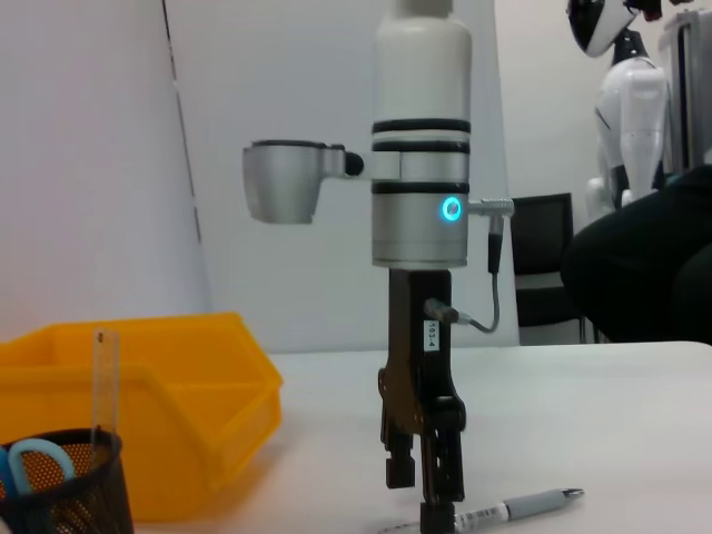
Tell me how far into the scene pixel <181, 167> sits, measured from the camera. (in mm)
approx. 869 mm
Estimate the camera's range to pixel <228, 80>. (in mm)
approx. 850 mm
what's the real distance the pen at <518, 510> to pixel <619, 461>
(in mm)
approx. 110 mm
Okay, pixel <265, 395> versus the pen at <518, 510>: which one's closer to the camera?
the pen at <518, 510>
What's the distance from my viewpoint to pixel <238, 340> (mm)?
approx. 564 mm
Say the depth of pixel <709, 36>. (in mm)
approx. 1760 mm
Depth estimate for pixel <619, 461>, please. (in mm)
approx. 492 mm
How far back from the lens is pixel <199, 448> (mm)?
approx. 443 mm
